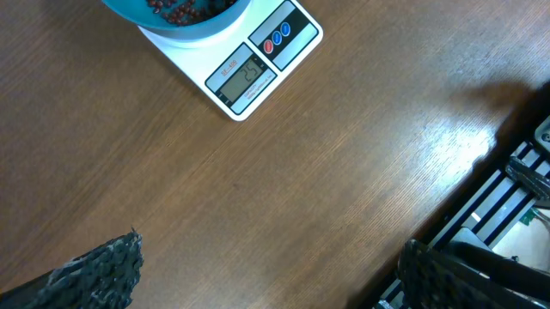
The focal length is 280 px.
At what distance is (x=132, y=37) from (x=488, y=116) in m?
0.460

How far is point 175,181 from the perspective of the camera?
0.340 m

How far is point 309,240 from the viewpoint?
34.4cm

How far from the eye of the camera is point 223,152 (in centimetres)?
34.3

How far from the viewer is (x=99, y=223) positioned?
1.106 ft

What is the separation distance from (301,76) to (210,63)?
0.111 meters

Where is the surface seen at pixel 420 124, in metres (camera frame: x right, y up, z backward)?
(0.183, 0.040, -0.350)

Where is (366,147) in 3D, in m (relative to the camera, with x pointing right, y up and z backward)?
(0.113, 0.010, -0.348)

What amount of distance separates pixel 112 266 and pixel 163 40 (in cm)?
30.2

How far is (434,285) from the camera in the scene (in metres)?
0.081

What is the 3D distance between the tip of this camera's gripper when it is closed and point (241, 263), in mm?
267

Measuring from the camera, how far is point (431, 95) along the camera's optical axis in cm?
35.1

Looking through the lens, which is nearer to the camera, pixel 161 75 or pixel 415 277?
pixel 415 277

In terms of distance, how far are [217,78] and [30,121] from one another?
0.239m

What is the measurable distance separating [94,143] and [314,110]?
0.275m

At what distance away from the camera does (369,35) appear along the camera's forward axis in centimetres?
35.0

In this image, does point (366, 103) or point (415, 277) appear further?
point (366, 103)

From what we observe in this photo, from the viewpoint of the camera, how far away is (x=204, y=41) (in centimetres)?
30.8

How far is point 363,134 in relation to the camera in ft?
1.141

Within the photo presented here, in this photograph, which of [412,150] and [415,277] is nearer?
[415,277]

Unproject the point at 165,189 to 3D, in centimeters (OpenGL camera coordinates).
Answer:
(-13.5, -4.1, -34.0)

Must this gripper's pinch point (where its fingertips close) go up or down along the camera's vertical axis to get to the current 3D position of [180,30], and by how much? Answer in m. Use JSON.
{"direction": "up", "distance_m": 0.143}

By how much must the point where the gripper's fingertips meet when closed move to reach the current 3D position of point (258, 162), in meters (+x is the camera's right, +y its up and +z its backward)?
(-0.021, 0.025, -0.248)

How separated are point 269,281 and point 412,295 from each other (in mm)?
275

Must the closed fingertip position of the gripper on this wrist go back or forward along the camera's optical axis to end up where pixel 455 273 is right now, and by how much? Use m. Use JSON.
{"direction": "back", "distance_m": 0.023}
